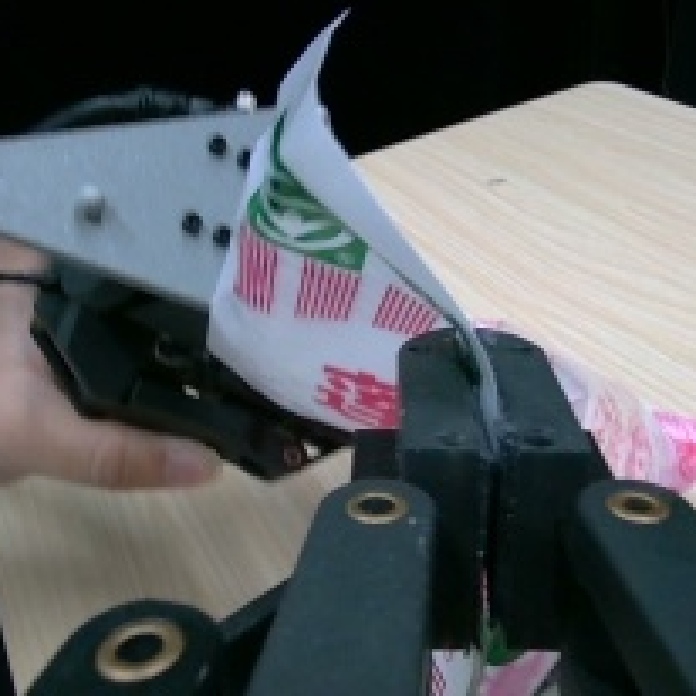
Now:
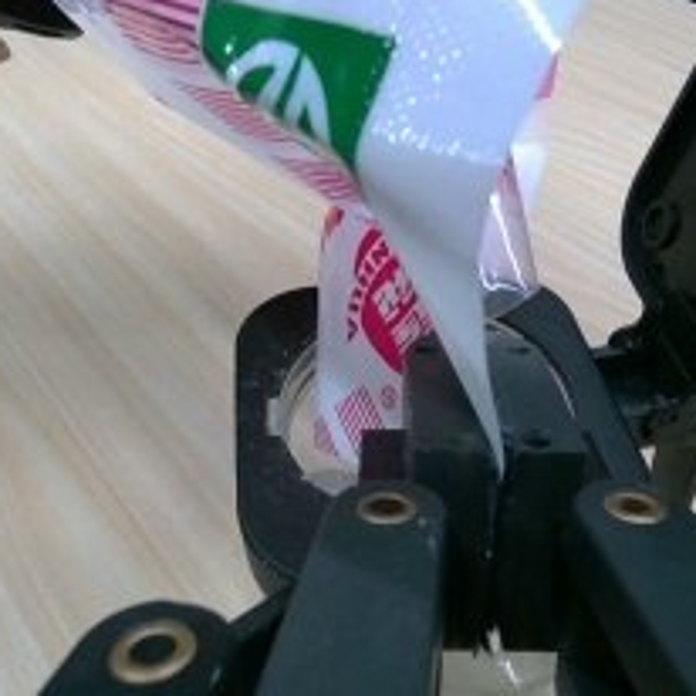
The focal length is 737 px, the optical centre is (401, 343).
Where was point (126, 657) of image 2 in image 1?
on the gripper
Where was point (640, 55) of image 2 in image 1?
out of view
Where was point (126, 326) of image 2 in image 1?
hidden
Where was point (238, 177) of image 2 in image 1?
hidden
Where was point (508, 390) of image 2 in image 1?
on the gripper
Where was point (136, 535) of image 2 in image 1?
out of view
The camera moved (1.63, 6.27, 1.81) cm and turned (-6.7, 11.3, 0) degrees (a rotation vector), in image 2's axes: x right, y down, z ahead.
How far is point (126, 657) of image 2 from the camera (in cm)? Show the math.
Same point in image 1: it moves with the camera, so can't triangulate
Depth ≈ 5.6 cm
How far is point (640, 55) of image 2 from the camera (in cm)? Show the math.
Same point in image 1: out of view, so can't triangulate
Depth ≈ 46.8 cm
